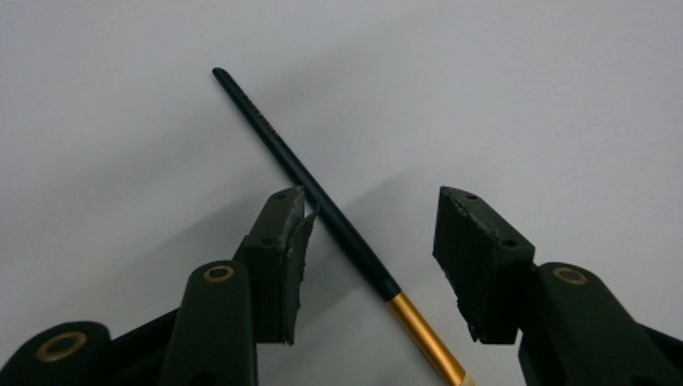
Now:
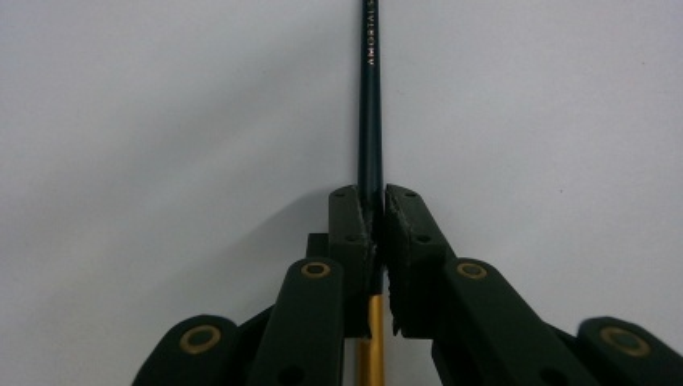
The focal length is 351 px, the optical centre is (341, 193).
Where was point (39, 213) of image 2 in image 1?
[30, 227]
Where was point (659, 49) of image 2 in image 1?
[568, 119]
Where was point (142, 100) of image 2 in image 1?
[145, 128]
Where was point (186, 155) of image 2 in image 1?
[184, 180]
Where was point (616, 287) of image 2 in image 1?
hidden
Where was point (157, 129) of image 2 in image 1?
[157, 155]
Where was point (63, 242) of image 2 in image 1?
[53, 256]
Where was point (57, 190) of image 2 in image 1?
[51, 206]
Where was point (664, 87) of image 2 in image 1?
[573, 148]
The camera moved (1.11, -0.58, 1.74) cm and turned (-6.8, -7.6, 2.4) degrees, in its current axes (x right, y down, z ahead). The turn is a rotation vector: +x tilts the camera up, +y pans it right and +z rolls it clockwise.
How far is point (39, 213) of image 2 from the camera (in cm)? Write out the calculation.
In image 1: (30, 227)
Lens distortion: small
Corrected for the turn = (30, 227) rotated by (6.8, 7.6, -2.4) degrees = (107, 195)
Shift in x = 107 - 39 = 68 px
Pixels from centre = 107 - 341 = -234 px
Depth = (focal length * move right - pixels from centre * move ahead) / shift = (351 * 1.11 - (-234) * 1.74) / 68 = (389.61 - (-407.16)) / 68 = 796.77 / 68 = 11.7 cm
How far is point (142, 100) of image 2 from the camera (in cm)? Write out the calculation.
In image 1: (145, 128)
Lens distortion: small
Corrected for the turn = (145, 128) rotated by (6.8, 7.6, -2.4) degrees = (195, 96)
Shift in x = 195 - 142 = 53 px
Pixels from centre = 195 - 341 = -146 px
Depth = (focal length * move right - pixels from centre * move ahead) / shift = (351 * 1.11 - (-146) * 1.74) / 53 = (389.61 - (-254.04)) / 53 = 643.65 / 53 = 12.1 cm
